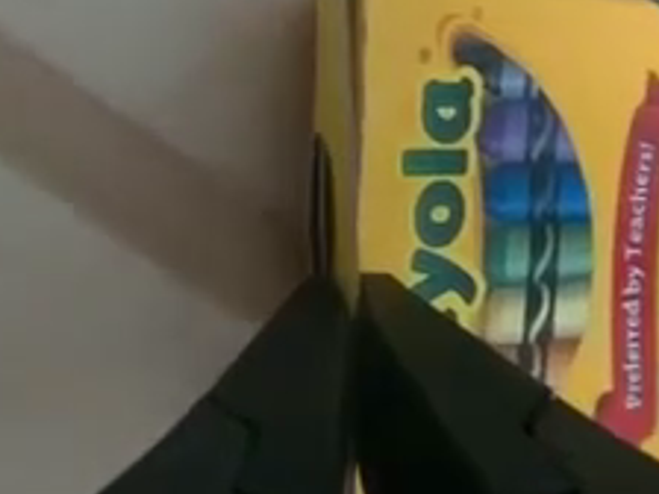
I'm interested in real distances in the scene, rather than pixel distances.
> Estimate the distance that separates the spot at <336, 448> and the spot at <230, 489>.
Roughly 1.0 centimetres.
> I'd like the distance from the camera to the spot at <230, 489>.
Roughly 6.2 centimetres.
> i need the depth for the crayon box @ <616, 245>
Roughly 13.0 centimetres.
> Please tell me the depth of the spot at <422, 122> as seen from the camera.
Roughly 11.3 centimetres.
